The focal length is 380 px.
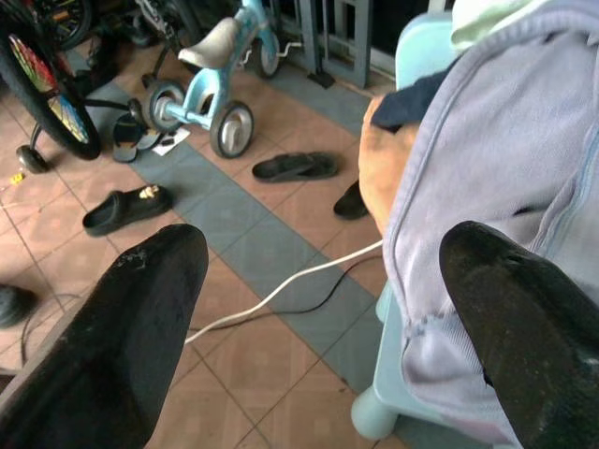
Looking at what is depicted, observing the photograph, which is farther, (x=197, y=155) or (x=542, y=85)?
(x=197, y=155)

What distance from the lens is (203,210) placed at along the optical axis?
1053 mm

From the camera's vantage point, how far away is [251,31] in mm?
1134

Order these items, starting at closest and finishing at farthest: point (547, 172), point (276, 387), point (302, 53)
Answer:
point (547, 172)
point (276, 387)
point (302, 53)

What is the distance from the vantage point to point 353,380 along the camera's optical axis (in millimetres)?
801

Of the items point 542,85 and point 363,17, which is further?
point 363,17

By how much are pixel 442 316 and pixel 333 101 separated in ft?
3.591

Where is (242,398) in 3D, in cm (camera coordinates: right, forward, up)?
(-13.1, 80.5, -37.6)

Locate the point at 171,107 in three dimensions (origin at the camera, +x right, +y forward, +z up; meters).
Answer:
(-0.403, 1.148, 0.351)

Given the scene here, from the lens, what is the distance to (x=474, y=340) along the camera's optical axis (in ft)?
0.297

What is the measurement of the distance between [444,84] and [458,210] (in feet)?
0.241

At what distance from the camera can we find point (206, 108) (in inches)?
46.09

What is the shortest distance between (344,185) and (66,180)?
857 mm

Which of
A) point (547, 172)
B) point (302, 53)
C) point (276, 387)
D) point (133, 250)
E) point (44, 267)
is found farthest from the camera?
point (302, 53)

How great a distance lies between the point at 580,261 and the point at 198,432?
0.816m

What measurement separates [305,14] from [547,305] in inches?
48.75

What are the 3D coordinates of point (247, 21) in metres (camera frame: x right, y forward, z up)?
(-0.168, 1.113, 0.594)

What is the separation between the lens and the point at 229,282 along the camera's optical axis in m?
0.941

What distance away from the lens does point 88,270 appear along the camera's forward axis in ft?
3.277

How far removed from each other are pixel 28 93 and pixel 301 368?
3.056 ft

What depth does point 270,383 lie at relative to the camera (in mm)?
815

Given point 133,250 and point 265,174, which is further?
point 265,174

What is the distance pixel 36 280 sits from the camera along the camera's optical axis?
1000 mm
